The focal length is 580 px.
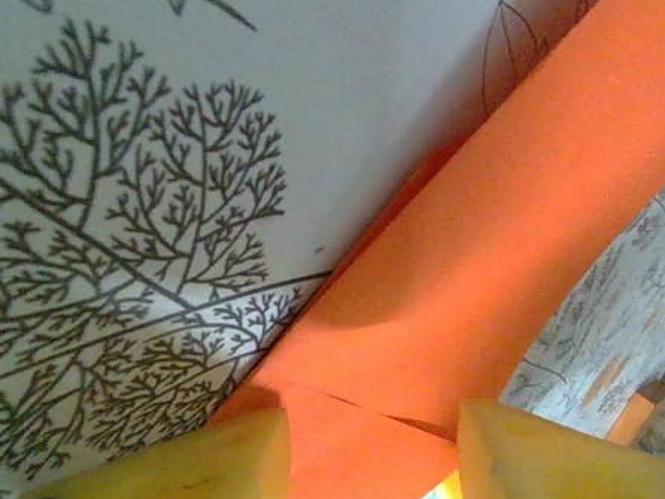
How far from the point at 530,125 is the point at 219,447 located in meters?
0.07

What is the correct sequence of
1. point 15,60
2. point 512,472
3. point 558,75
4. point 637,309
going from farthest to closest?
1. point 637,309
2. point 558,75
3. point 512,472
4. point 15,60

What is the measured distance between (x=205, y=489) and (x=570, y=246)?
0.10 m

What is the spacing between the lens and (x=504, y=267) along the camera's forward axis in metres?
0.12

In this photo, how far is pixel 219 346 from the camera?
0.08m

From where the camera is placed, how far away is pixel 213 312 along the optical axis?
7.4 centimetres

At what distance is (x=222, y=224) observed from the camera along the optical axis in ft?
0.22

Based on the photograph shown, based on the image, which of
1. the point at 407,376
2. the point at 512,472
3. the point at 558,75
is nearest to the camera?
the point at 512,472

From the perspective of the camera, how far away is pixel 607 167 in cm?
12.2

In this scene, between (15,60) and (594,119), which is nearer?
(15,60)

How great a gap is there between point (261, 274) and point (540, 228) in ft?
0.22

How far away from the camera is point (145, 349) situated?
2.72 inches

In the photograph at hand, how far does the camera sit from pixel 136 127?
0.05 m

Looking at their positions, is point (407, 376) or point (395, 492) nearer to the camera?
point (407, 376)

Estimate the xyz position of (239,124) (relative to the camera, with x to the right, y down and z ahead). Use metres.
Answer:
(-0.010, -0.013, 0.061)

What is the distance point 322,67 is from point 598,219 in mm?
98

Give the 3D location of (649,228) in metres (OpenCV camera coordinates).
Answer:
(0.121, -0.008, 0.214)

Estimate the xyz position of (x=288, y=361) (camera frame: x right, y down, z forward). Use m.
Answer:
(-0.007, 0.017, 0.090)

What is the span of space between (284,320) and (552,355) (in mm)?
155

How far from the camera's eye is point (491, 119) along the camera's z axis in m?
0.09

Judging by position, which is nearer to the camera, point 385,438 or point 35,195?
point 35,195

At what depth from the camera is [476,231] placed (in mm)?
102

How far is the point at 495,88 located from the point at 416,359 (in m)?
0.05
